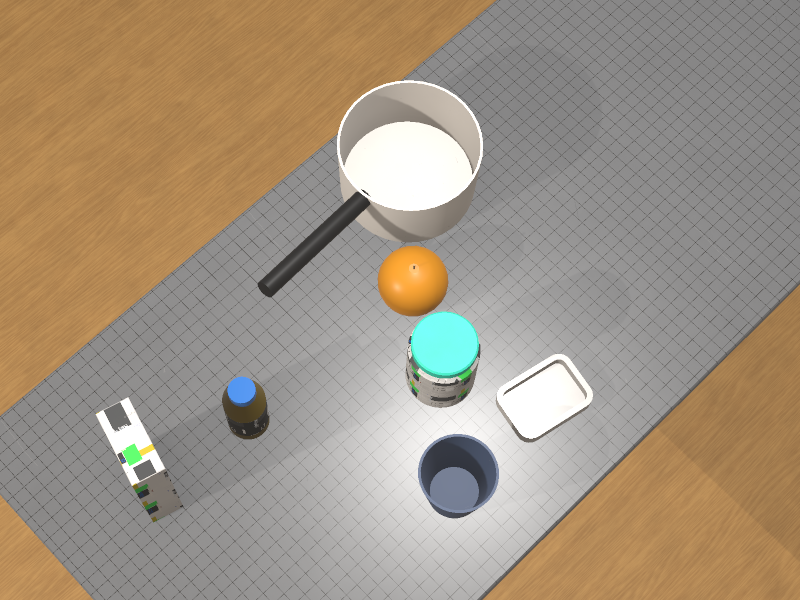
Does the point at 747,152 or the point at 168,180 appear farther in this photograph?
the point at 168,180

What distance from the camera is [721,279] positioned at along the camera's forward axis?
175.4 centimetres

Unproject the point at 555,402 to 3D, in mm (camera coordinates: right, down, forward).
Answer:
(179, 118, 1689)

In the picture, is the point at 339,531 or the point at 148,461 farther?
the point at 339,531

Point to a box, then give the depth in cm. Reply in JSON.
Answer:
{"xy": [139, 459], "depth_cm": 148.8}

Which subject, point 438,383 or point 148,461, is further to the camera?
point 438,383

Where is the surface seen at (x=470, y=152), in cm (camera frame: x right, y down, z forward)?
(8.5, -17.9, 178.0)

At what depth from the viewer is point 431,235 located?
175.4cm

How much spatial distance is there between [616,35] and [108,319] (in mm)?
1061

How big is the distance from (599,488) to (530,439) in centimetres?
78.7

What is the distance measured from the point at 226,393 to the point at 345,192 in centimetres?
29.8

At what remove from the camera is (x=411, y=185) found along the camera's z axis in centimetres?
178.5

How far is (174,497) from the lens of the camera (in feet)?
5.210

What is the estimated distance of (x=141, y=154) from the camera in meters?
2.617

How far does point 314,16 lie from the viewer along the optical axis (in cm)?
273.1

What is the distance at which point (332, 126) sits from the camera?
2.647 m

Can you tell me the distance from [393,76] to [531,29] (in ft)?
2.738

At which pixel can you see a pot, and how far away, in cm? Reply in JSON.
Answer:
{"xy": [397, 168], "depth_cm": 179.3}

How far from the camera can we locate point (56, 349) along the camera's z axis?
247.8cm
